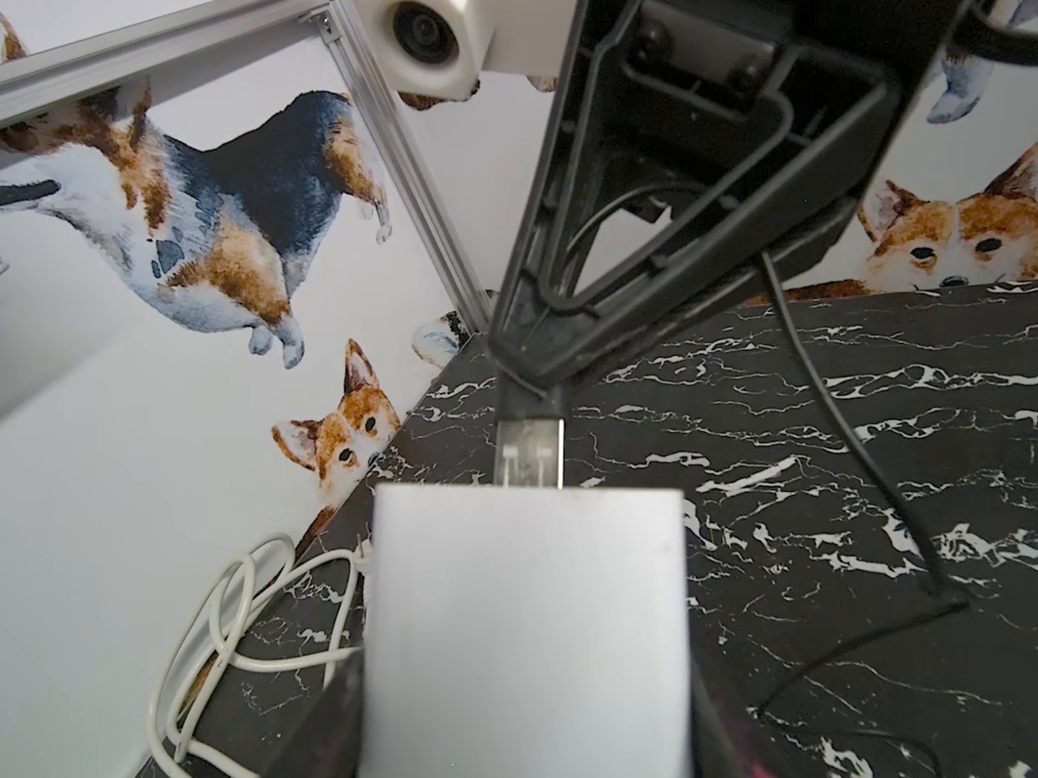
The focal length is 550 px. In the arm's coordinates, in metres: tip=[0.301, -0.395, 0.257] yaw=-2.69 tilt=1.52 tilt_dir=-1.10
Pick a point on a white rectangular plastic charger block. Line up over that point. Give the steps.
White rectangular plastic charger block: at (526, 763)
Spot straight below the gripper: (530, 678)
Gap right in the picture ~ 0.006 m
Gap up in the picture ~ -0.021 m
Picture right, in the arm's axes = (cos(yaw), sin(yaw)) = (cos(-2.69), sin(-2.69)) = (-0.900, -0.436)
Picture up, in the arm's axes = (-sin(yaw), cos(yaw)) = (0.436, -0.900)
Move = gap right * picture right + gap up * picture up = 0.006 * (-0.900, -0.436) + (-0.021) * (0.436, -0.900) = (-0.015, 0.016) m
New position = tip + move = (0.301, -0.395) + (-0.015, 0.016) = (0.286, -0.379) m
Distance to move = sqrt((-0.015)**2 + 0.016**2) = 0.022 m
Lined up before moving (within 0.02 m)? 0.022 >= 0.02, so no
